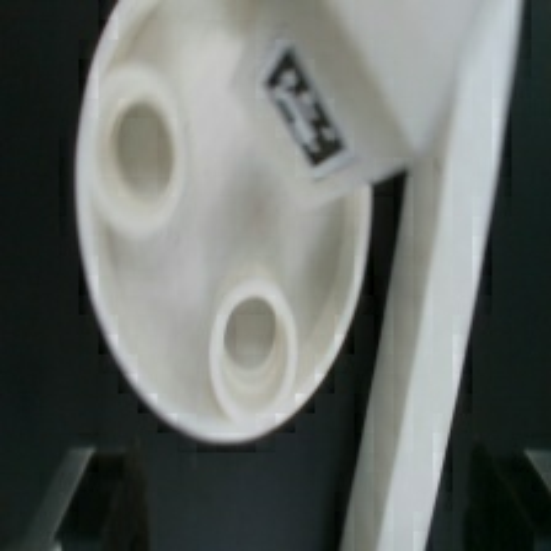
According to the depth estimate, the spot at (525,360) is 0.19 metres from the camera.
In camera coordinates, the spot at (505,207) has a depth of 0.18 metres.
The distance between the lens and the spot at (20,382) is 0.16 metres.
